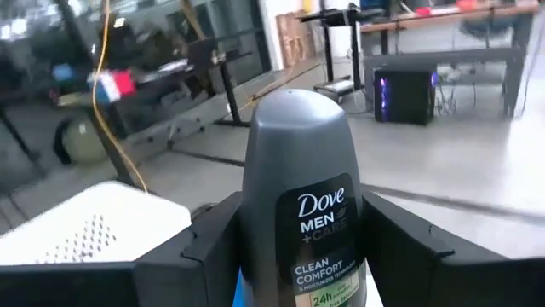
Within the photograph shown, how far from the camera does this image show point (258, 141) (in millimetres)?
78

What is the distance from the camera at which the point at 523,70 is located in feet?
7.22

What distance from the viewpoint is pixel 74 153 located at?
293.5cm

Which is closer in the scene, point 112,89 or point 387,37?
point 112,89

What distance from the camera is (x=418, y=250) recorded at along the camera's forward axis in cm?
6.5

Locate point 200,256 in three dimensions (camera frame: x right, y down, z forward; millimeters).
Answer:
(-17, 22, 59)

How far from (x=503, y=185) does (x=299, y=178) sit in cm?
198.9

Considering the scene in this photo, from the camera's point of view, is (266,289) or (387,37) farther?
(387,37)

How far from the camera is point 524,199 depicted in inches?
57.17

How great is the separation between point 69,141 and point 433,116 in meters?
3.65

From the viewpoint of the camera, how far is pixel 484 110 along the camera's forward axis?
2.42 metres

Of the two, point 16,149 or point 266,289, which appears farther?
point 16,149

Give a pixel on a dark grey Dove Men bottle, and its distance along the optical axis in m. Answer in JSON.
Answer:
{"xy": [295, 153], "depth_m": 0.075}

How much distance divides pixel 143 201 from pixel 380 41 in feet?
10.14

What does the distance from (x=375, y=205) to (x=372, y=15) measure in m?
3.10

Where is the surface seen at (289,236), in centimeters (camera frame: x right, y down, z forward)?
(0.3, 2.3, 7.6)

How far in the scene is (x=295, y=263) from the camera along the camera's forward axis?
0.08 metres

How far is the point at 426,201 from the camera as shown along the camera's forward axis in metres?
1.57
